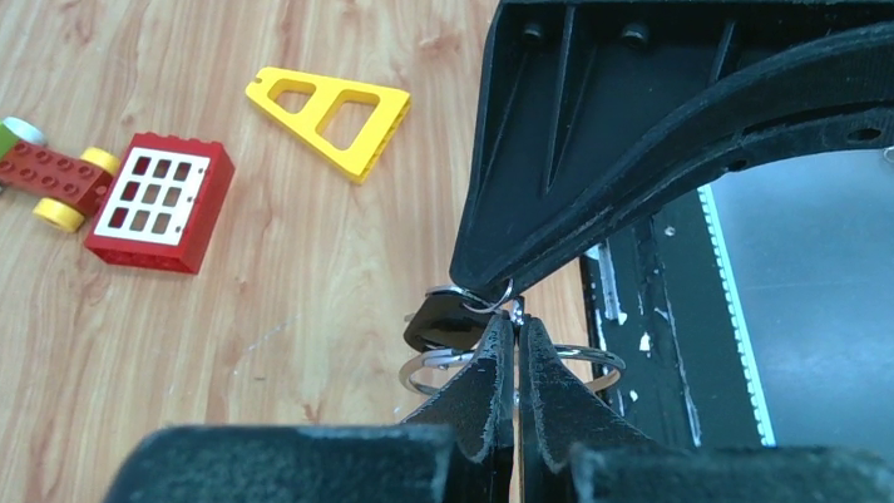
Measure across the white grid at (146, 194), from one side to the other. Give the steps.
True span: about 5.8 cm
Edges: (116, 183), (191, 211)
Apparent span = sqrt((191 - 116)^2 + (211 - 183)^2) = 80 px
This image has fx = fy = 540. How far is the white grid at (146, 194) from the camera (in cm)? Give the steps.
Depth = focal length * true span / apparent span = 540 * 5.8 / 80 = 39.1 cm
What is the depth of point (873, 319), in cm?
47.7
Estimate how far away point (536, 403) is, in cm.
8.9
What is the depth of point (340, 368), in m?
0.39
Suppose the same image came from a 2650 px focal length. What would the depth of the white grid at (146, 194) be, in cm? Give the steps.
Depth = focal length * true span / apparent span = 2650 * 5.8 / 80 = 192.1 cm
